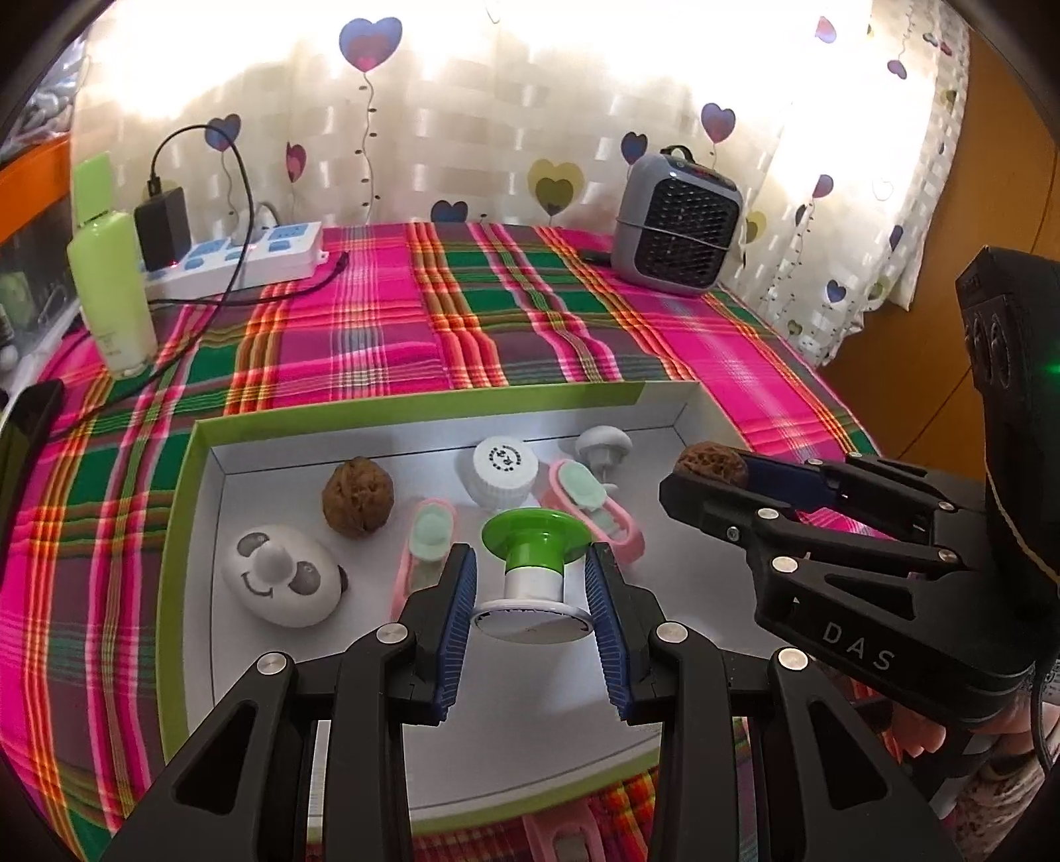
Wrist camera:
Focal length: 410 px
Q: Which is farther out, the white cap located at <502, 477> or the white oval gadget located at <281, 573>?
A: The white cap.
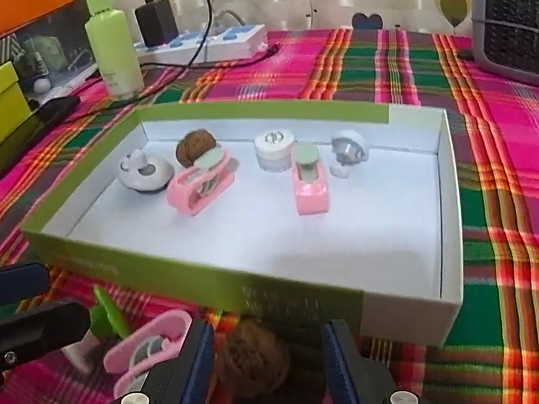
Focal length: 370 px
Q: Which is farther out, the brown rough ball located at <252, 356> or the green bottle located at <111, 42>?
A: The green bottle.
